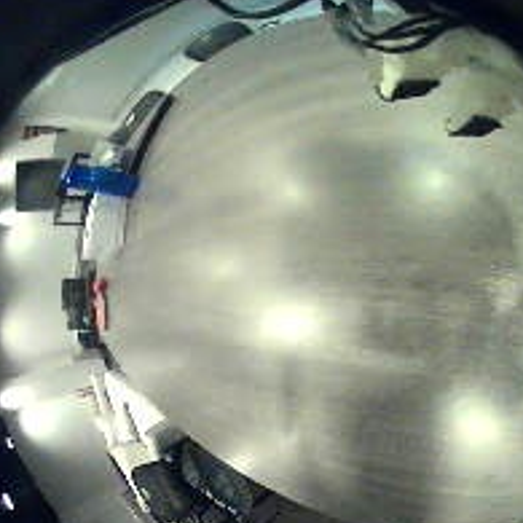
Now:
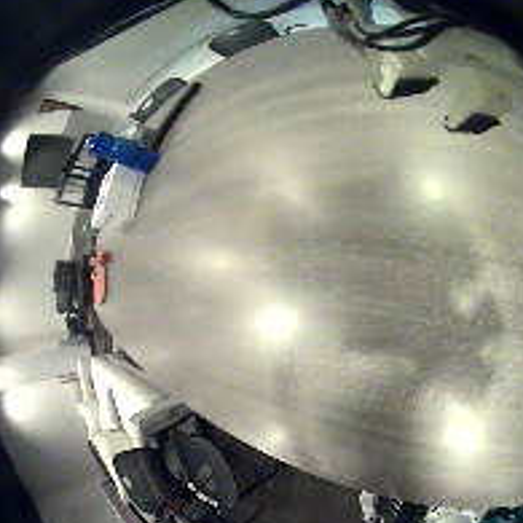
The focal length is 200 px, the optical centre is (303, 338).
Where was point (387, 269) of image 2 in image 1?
[383, 308]
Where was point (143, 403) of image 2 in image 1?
[158, 416]
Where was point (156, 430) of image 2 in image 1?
[173, 442]
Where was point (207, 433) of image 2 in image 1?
hidden
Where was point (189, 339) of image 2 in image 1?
[185, 373]
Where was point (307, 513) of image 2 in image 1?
[324, 517]
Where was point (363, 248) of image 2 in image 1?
[354, 282]
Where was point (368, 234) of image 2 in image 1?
[360, 264]
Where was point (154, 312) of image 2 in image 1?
[152, 342]
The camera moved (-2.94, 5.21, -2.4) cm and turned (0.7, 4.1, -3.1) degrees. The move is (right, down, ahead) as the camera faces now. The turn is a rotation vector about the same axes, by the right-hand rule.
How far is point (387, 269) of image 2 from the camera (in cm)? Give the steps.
Match in image 1: (383, 308)
Lens distortion: too large to triangulate
Depth by eye: about 19.6 cm
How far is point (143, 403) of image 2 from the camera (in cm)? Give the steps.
Match in image 1: (158, 416)
Lens distortion: too large to triangulate
Depth by eye: about 117.3 cm
